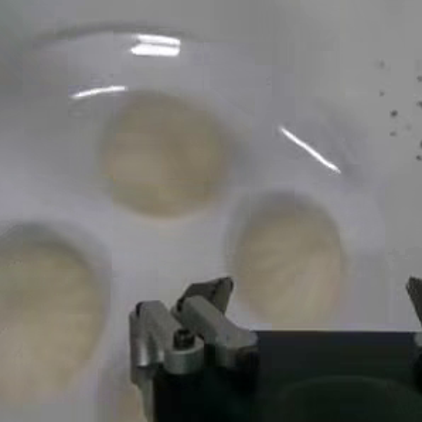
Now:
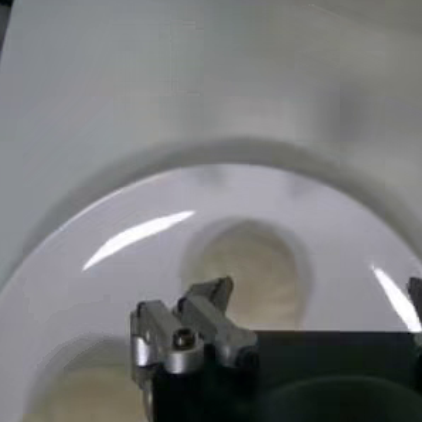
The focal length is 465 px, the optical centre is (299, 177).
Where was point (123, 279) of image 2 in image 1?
[27, 160]
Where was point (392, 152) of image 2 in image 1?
[264, 34]
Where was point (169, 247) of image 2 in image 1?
[72, 123]
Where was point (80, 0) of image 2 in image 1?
out of view
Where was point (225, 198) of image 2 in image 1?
[123, 71]
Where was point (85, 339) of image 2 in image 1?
out of view
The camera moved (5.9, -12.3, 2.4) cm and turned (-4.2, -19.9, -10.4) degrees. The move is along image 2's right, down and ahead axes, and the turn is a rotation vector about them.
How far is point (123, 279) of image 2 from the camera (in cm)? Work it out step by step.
Same point in image 1: (27, 160)
Lens distortion: small
Without the rotation = (27, 160) rotated by (4.2, 19.9, 10.4) degrees = (221, 100)
Disparity in y = 100 - 279 = -179 px
Pixels from centre = 100 - 177 = -77 px
Depth = (focal length · move down - pixels from centre · move ahead) / disparity = (465 · (-12.3) - (-77) · 2.4) / (-179) = (-5719.5 - (-184.8)) / (-179) = -5534.7 / (-179) = 30.9 cm
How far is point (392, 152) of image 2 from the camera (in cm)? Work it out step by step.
Same point in image 1: (264, 34)
Lens distortion: small
Without the rotation = (264, 34) rotated by (4.2, 19.9, 10.4) degrees = (462, -1)
Disparity in y = -1 - 152 = -153 px
Pixels from centre = -1 - 177 = -178 px
Depth = (focal length · move down - pixels from centre · move ahead) / disparity = (465 · (-12.3) - (-178) · 2.4) / (-153) = (-5719.5 - (-427.2)) / (-153) = -5292.3 / (-153) = 34.6 cm
